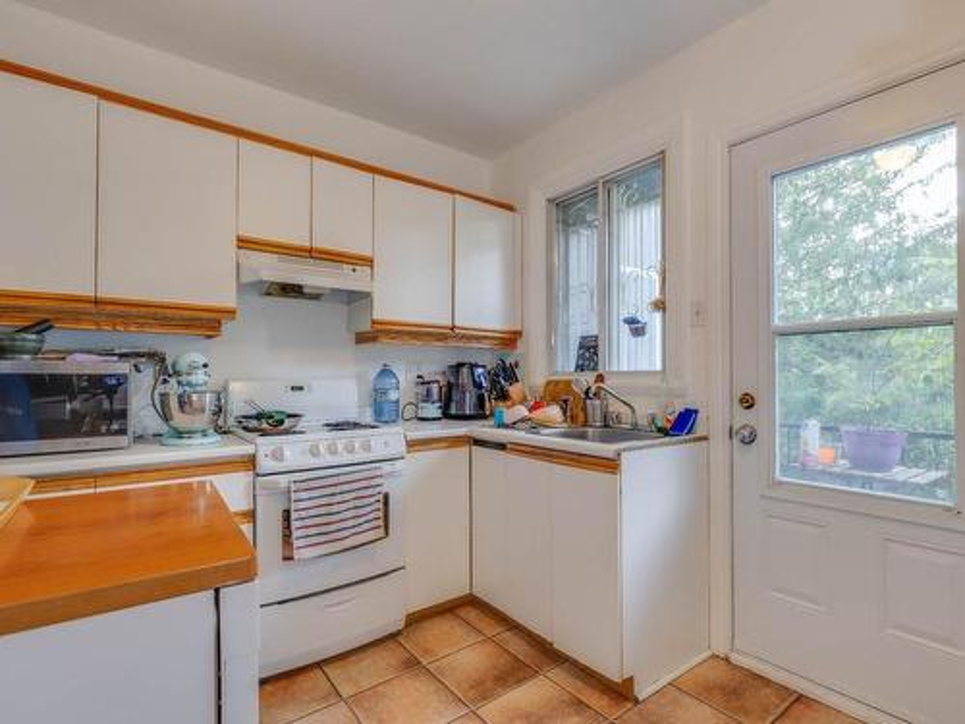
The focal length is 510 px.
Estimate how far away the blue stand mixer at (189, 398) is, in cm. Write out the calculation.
Endpoints: (188, 352), (187, 444)
Real span ~ 34.7 cm
Apparent span = sqrt((188 - 187)**2 + (444 - 352)**2) = 92 px
Depth = focal length * real span / apparent span = 510 * 34.7 / 92 = 192.4 cm
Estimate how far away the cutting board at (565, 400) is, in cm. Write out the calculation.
Endpoints: (544, 382), (586, 423)
Real span ~ 30.1 cm
Apparent span = sqrt((586 - 544)**2 + (423 - 382)**2) = 59 px
Depth = focal length * real span / apparent span = 510 * 30.1 / 59 = 260.2 cm
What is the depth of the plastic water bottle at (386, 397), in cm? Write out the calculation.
Endpoints: (386, 363), (386, 424)
Real span ~ 32.3 cm
Apparent span = 424 - 363 = 61 px
Depth = focal length * real span / apparent span = 510 * 32.3 / 61 = 270.0 cm
